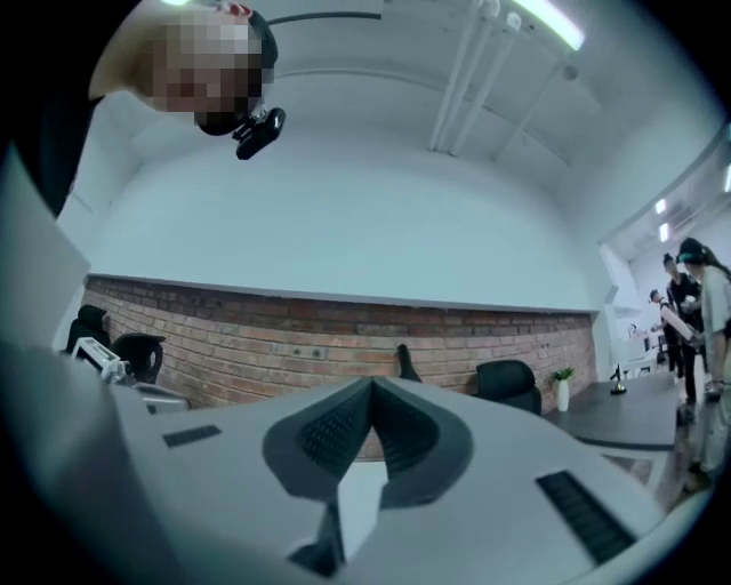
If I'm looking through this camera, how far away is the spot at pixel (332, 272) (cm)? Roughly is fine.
Approx. 68 centimeters.
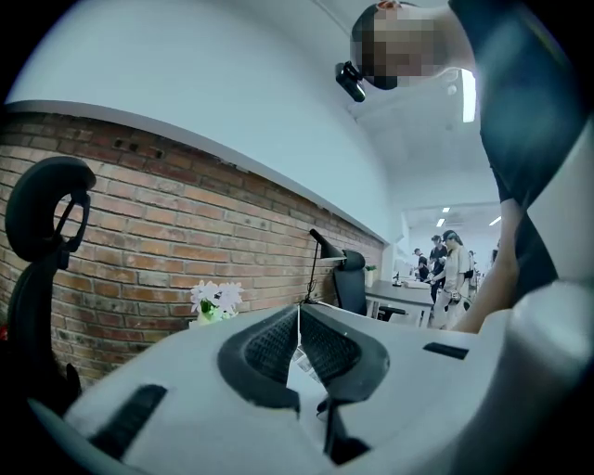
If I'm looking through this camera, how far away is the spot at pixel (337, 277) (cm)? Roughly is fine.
Approx. 102 centimeters.
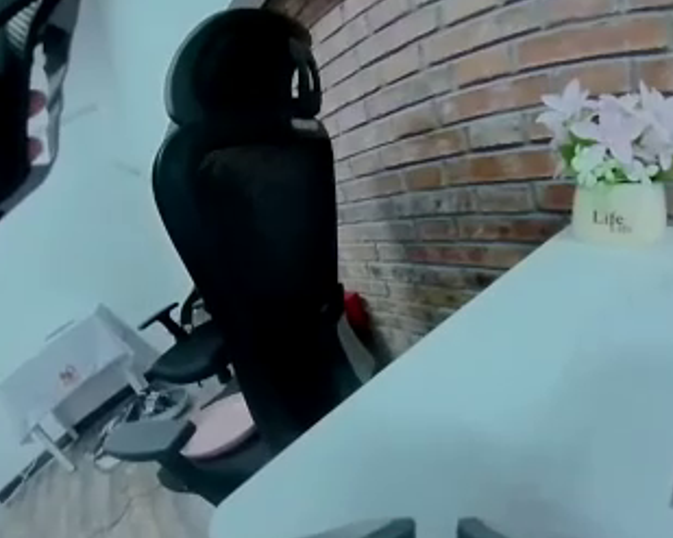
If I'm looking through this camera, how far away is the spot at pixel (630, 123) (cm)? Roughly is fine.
Approx. 25 centimeters.
